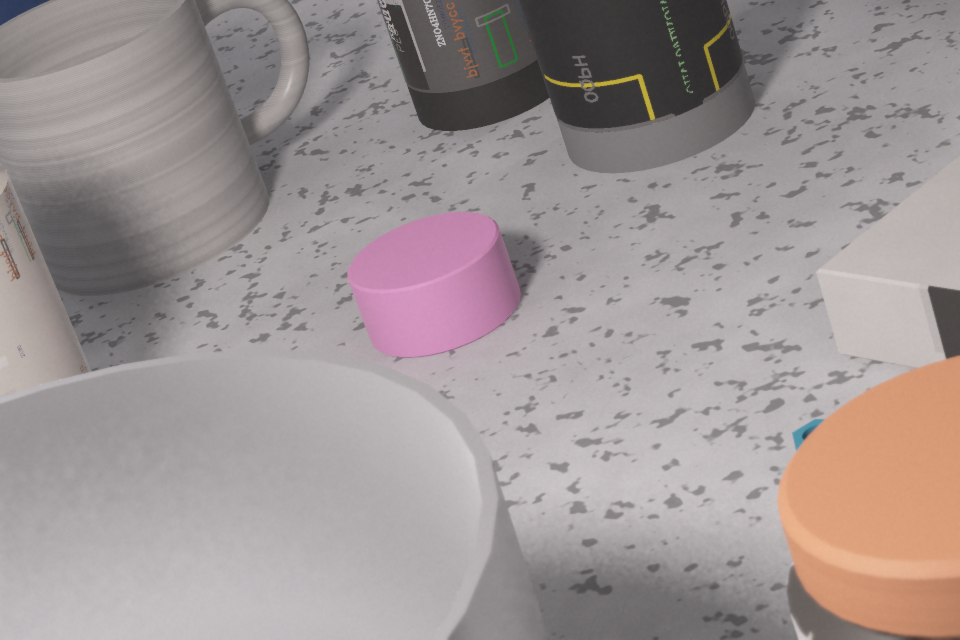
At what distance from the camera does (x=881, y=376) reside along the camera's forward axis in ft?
2.34

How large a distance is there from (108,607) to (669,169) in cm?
32.1

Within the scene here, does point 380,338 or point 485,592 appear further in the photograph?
point 380,338

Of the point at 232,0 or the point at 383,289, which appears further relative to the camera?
the point at 232,0

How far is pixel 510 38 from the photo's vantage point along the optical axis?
36.89 inches

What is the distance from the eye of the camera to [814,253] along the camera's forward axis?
786 mm

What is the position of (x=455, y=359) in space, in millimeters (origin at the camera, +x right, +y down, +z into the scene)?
(-7, 12, 797)

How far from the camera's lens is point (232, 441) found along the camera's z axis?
1.896 feet

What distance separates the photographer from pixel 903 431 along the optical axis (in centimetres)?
45.9

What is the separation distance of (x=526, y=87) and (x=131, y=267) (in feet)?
0.49

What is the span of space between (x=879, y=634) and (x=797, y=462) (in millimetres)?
37

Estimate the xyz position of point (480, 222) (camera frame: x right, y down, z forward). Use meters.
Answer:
(0.000, -0.029, 0.818)

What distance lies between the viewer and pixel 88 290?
0.92 meters

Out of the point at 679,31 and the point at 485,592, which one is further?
the point at 679,31

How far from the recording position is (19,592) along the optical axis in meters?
0.60

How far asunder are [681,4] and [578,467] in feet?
0.64

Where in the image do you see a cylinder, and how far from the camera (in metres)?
(434,284), 0.792 metres

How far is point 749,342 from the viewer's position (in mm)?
751
